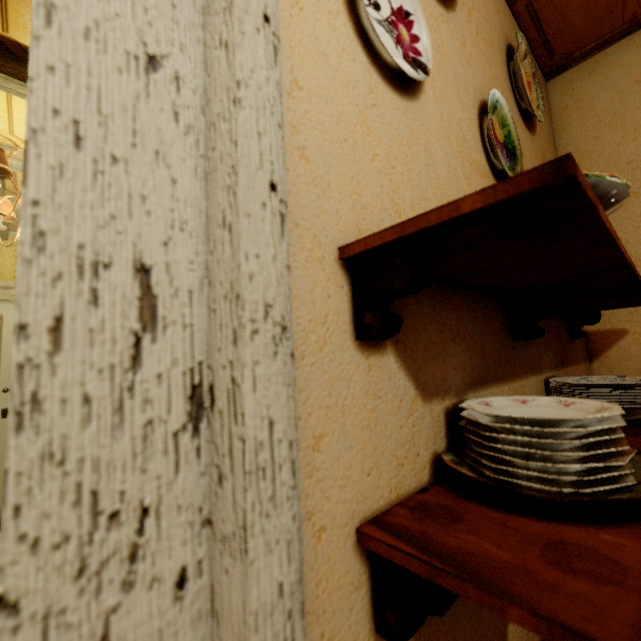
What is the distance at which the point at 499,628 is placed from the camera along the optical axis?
2.19ft

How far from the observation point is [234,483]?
283 millimetres

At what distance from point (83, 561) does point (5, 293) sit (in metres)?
4.39

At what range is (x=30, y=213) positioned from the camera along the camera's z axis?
0.24 m

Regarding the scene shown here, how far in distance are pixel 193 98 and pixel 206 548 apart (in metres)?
0.45

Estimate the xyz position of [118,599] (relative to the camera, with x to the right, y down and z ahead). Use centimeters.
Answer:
(-16, 22, 25)

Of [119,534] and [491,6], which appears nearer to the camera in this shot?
[119,534]

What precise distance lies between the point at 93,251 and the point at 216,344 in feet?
0.42

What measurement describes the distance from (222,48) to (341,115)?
240 millimetres

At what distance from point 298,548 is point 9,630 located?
0.20 m

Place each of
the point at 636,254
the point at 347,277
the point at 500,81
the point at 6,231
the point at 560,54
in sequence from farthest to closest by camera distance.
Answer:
the point at 6,231
the point at 560,54
the point at 636,254
the point at 500,81
the point at 347,277

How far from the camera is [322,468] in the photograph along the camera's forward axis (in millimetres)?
409

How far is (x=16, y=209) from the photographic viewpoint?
279cm

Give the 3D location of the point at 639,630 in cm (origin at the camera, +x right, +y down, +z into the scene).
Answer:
(26, 25, 26)

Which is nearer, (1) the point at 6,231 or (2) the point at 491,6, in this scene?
(2) the point at 491,6

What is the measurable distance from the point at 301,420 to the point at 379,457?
164mm

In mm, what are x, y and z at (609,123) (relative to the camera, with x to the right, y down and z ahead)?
(1505, -1025, 1669)

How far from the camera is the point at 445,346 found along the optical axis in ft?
2.18

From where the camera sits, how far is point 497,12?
1.31 meters

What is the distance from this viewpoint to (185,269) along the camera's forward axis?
0.32m

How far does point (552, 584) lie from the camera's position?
312 millimetres

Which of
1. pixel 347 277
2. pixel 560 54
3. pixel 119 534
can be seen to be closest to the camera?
pixel 119 534

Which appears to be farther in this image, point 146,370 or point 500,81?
point 500,81
